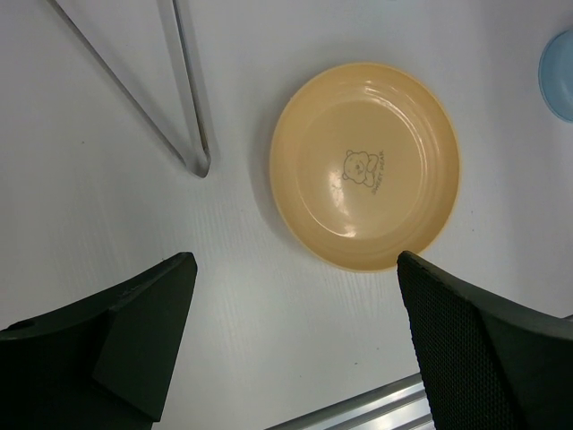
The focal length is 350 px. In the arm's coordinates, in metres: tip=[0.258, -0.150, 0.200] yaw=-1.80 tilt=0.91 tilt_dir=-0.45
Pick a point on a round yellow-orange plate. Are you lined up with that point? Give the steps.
Round yellow-orange plate: at (364, 167)
Going straight down, the gripper lands at: (243, 237)
Offset right in the picture: about 0.122 m
Offset up in the picture: about 0.068 m
Picture right, in the arm's axes = (cos(yaw), sin(yaw)) = (cos(-1.80), sin(-1.80)) = (-0.227, -0.974)
Picture up, in the arm's axes = (-sin(yaw), cos(yaw)) = (0.974, -0.227)
Move = offset right * picture right + offset up * picture up = 0.122 * (-0.227, -0.974) + 0.068 * (0.974, -0.227) = (0.039, -0.134) m
Goal = tip + move = (0.258, -0.150) + (0.039, -0.134) = (0.297, -0.284) m
Length of the move = sqrt(0.039^2 + (-0.134)^2) = 0.140 m
Lined up (within 0.02 m)? 0.140 >= 0.02, so no
